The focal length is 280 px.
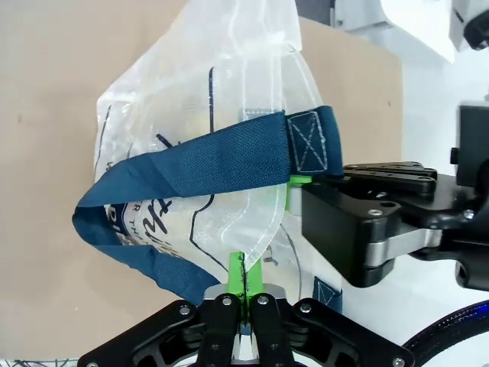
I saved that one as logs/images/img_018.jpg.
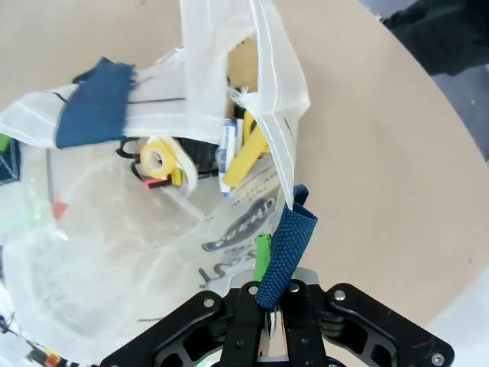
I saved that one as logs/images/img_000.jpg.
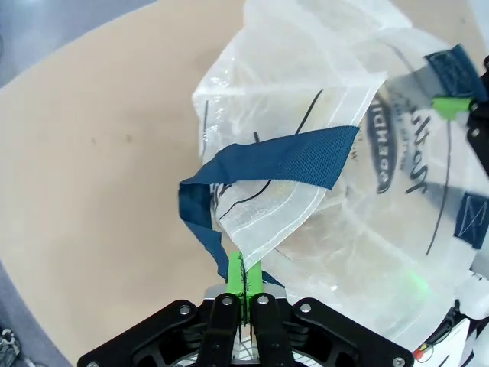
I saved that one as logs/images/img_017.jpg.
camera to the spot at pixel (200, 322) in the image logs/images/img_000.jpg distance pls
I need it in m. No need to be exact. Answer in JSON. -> {"result_m": 0.09}
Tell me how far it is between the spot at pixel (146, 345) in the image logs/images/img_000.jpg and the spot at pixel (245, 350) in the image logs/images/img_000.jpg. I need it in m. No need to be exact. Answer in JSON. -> {"result_m": 0.03}
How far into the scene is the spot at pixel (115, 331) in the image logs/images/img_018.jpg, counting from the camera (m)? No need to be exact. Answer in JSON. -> {"result_m": 0.39}
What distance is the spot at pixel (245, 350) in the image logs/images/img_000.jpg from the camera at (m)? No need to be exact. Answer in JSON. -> {"result_m": 0.07}
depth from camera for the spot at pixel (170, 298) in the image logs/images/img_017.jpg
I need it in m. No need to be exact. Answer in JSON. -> {"result_m": 0.45}
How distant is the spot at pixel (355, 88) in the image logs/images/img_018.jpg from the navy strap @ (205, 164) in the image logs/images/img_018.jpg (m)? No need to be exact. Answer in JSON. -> {"result_m": 0.52}
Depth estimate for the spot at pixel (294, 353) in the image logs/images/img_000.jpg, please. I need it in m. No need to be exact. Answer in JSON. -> {"result_m": 0.07}
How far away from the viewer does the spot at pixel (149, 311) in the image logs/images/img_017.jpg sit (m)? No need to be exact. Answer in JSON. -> {"result_m": 0.44}
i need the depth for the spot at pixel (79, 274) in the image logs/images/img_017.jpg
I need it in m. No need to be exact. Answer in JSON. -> {"result_m": 0.41}
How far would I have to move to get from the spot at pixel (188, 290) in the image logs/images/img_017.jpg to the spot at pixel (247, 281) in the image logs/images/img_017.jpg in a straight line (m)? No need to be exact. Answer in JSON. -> {"result_m": 0.36}
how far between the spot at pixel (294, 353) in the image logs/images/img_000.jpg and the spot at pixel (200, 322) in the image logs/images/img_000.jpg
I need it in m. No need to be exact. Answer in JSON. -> {"result_m": 0.04}
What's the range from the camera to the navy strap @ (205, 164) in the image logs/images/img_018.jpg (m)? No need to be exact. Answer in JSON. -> {"result_m": 0.15}
